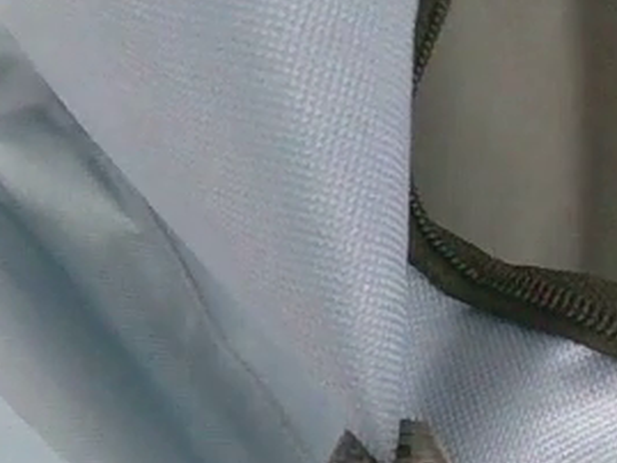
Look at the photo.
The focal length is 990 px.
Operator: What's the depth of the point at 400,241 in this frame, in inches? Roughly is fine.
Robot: About 5 in.
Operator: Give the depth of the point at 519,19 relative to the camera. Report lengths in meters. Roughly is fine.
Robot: The point at 519,19 sits about 0.30 m away.
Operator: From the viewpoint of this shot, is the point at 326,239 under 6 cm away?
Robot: No
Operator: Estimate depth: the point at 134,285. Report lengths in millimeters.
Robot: The point at 134,285 sits about 308 mm away.
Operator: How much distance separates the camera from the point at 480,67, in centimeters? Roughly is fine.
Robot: Looks like 30 cm.
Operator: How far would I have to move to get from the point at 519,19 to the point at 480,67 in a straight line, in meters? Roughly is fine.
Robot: Somewhere around 0.02 m.
